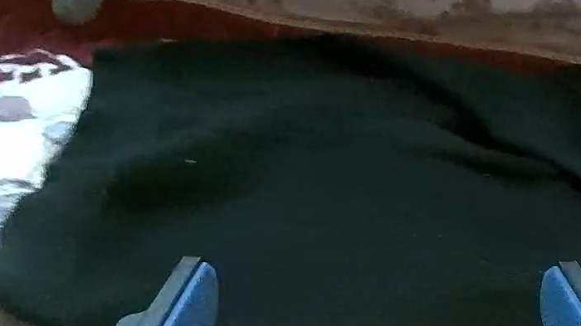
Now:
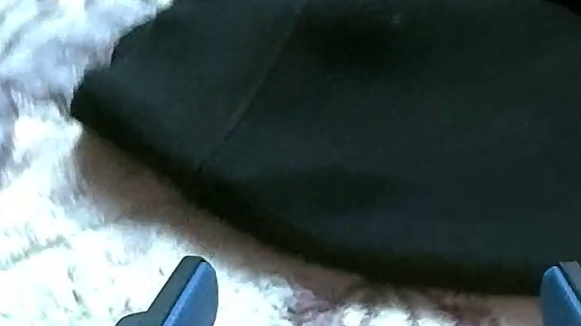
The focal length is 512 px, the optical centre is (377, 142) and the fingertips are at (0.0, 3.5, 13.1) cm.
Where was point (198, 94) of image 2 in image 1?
[68, 252]
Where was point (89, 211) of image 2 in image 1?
out of view
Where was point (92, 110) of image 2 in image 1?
out of view
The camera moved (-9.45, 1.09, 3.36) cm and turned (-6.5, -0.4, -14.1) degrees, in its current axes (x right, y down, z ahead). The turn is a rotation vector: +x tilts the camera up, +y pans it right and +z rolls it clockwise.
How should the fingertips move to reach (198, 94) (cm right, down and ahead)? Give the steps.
Match in image 1: (68, 252)
Lens distortion: too large to triangulate
Depth by eye: about 16.1 cm
Right of the camera: about -5.9 cm
Down from the camera: about -1.6 cm
Offset = (right, down, depth) - fingertips = (-5.9, -1.6, 16.1) - (0.0, 3.5, 13.1) = (-5.9, -5.1, 3.0) cm
Between the fingers? no
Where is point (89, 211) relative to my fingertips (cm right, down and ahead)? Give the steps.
Match in image 1: out of view, so can't triangulate
Depth by eye: about 14.6 cm
Right of the camera: about -9.3 cm
Down from the camera: about 2.3 cm
Offset = (right, down, depth) - fingertips = (-9.3, 2.3, 14.6) - (0.0, 3.5, 13.1) = (-9.3, -1.2, 1.5) cm
Between the fingers? no
